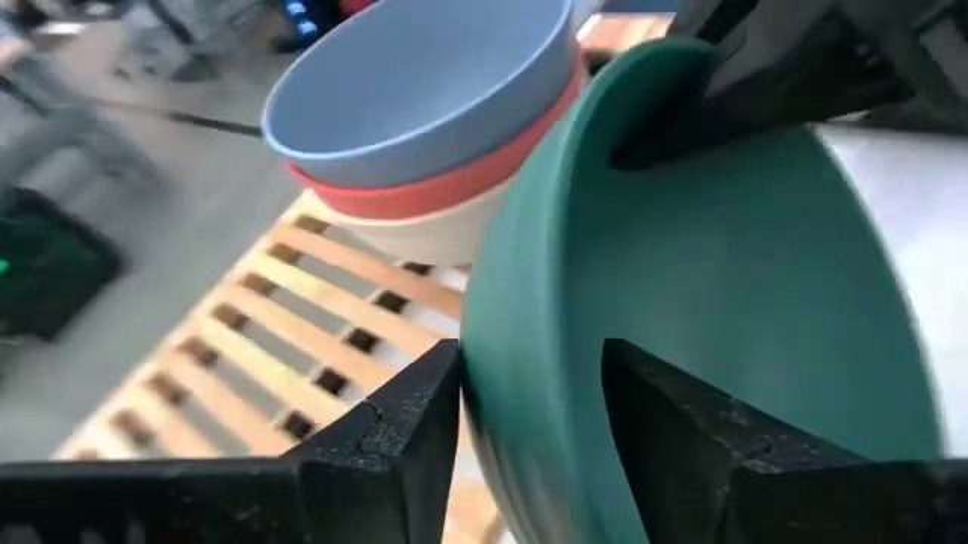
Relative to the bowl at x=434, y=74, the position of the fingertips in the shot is lower.
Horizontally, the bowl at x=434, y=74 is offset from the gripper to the left.
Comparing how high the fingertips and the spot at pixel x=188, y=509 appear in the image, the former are higher.
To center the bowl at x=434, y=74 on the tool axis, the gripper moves 4 centimeters to the left and 7 centimeters up.
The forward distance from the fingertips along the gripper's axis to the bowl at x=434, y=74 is 21 centimeters.
